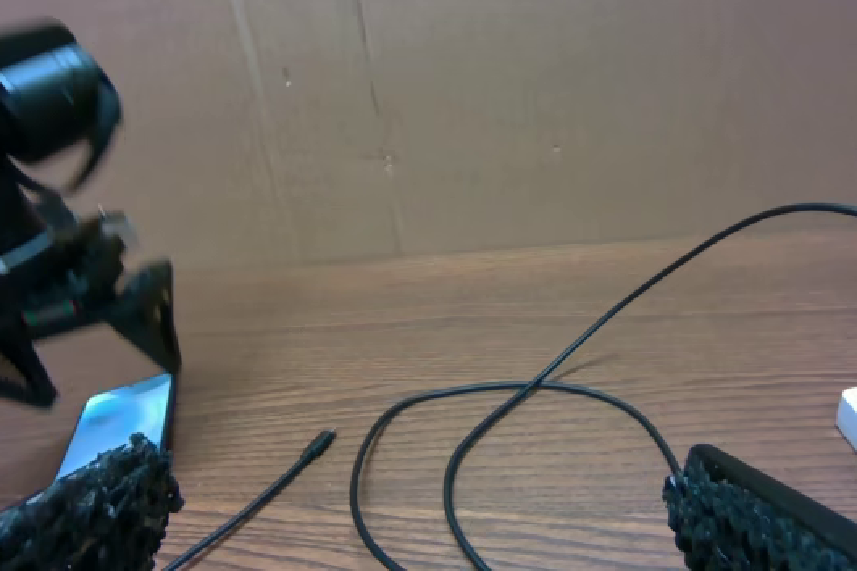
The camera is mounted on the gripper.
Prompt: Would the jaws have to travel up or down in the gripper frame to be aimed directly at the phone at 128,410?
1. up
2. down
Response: 2.

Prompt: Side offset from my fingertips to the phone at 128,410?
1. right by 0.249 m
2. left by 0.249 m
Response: 2.

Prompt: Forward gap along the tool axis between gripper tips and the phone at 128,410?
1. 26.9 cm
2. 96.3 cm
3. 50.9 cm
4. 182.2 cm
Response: 1.

